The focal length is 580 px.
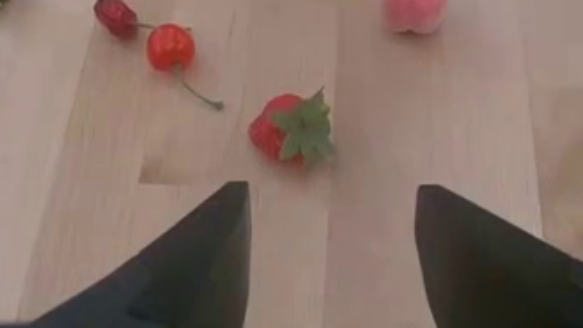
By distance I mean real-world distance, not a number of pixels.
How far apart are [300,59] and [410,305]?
13.4 centimetres

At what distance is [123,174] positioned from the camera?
285 mm

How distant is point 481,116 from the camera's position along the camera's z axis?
0.275 metres

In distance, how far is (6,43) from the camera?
0.326 metres

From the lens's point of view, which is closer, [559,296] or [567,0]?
[559,296]

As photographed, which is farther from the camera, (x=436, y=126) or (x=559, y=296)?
(x=436, y=126)

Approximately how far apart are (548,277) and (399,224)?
189mm

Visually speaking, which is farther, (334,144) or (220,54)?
(220,54)

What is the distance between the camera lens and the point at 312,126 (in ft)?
0.838

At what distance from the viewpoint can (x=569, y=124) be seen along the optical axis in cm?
26.8

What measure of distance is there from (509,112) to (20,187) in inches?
9.62

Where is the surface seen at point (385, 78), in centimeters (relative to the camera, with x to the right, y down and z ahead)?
(4.7, -4.3, 28.9)

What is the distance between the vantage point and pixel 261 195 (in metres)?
0.272

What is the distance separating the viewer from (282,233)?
26.4cm

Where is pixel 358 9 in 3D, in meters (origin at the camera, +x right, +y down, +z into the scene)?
(0.036, -0.083, 0.307)

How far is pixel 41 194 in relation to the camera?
286 mm

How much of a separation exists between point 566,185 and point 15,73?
0.290 metres

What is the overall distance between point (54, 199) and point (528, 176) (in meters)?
0.226

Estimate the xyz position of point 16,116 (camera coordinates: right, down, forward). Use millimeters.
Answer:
(-149, -26, 306)

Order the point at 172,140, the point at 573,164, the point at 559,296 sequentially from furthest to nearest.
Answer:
the point at 172,140, the point at 573,164, the point at 559,296

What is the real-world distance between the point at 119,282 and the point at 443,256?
2.01 inches

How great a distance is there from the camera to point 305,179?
0.273 m

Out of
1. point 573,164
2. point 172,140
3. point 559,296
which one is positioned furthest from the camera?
point 172,140
